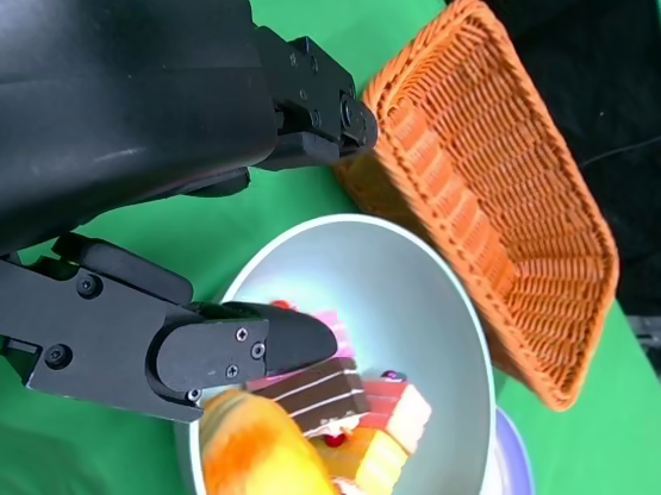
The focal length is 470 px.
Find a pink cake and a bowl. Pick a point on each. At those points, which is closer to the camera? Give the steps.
Pink cake: at (400, 412), depth ≈ 26.9 cm
Bowl: at (360, 268), depth ≈ 29.6 cm
Depths: 26.9 < 29.6
Answer: pink cake
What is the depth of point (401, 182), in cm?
29.3
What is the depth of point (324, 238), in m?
0.263
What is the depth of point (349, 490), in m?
0.251
